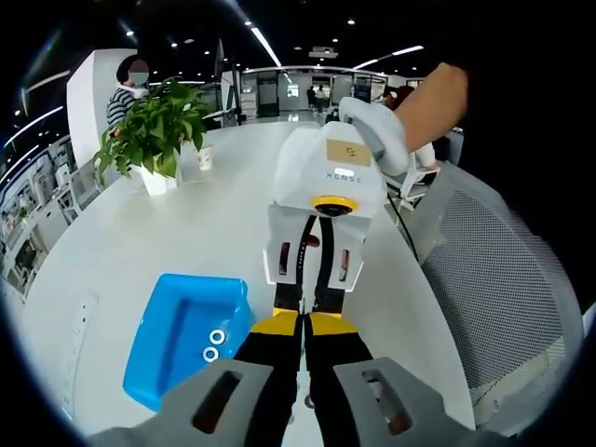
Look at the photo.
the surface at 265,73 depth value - 4.485 meters
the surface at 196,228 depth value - 0.360 meters
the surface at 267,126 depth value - 1.362 meters
